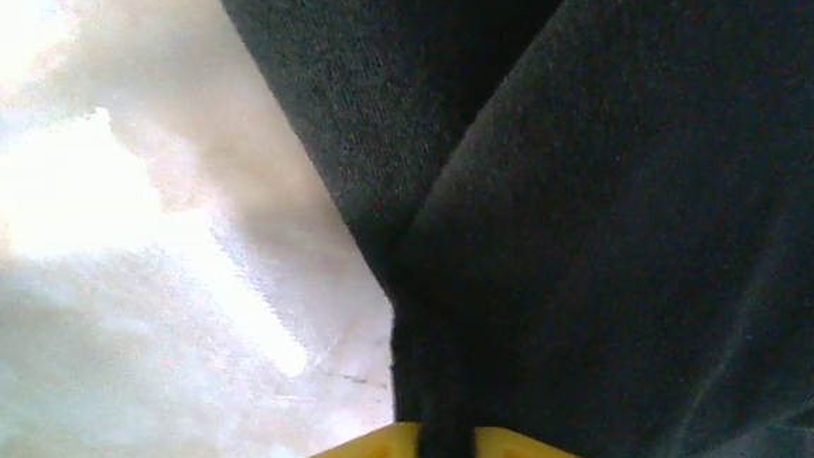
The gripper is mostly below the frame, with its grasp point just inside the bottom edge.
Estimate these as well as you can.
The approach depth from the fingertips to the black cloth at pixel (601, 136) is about 27 millimetres.
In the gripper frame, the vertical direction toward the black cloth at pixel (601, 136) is up.
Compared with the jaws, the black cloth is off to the right.
